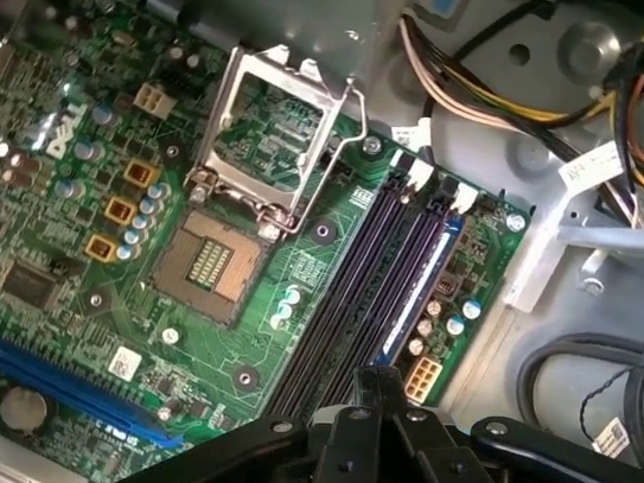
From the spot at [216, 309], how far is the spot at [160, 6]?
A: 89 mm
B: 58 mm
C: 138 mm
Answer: C
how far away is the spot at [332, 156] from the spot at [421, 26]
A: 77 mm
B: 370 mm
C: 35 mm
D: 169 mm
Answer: A
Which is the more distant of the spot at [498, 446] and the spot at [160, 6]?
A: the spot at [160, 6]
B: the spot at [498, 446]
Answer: A
